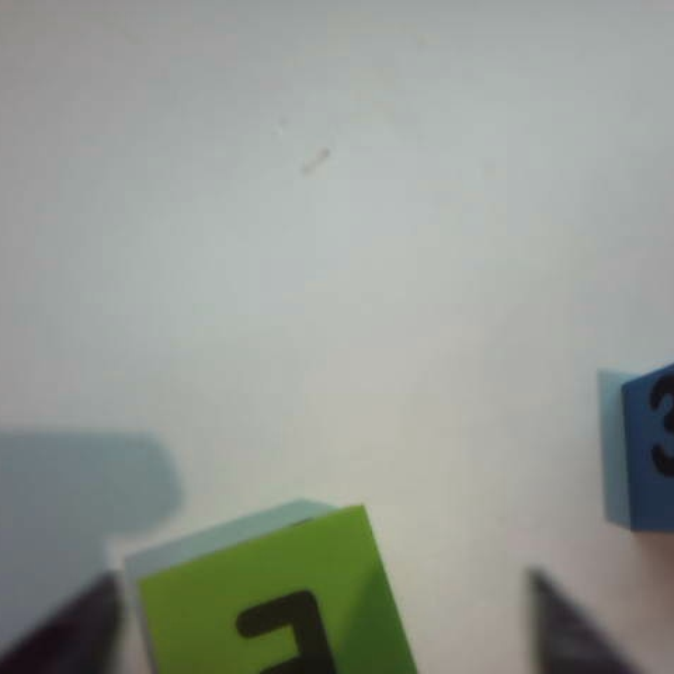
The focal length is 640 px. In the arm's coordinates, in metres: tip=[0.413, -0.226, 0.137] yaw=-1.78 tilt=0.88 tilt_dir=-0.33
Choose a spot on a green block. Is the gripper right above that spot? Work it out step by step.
Green block: at (295, 600)
Where the gripper would land: (308, 590)
Offset right in the image: about -0.003 m
Offset up in the image: about -0.003 m
Image right, in the arm's axes = (cos(yaw), sin(yaw)) = (cos(-1.78), sin(-1.78)) = (-0.208, -0.978)
Image up, in the arm's axes = (-sin(yaw), cos(yaw)) = (0.978, -0.208)
Move = offset right * image right + offset up * image up = -0.003 * (-0.208, -0.978) + (-0.003) * (0.978, -0.208) = (-0.002, 0.004) m
New position = tip + move = (0.413, -0.226) + (-0.002, 0.004) = (0.411, -0.222) m
Length of the move = sqrt((-0.002)^2 + 0.004^2) = 0.004 m
Lined up (within 0.02 m)? 0.004 < 0.02, so yes
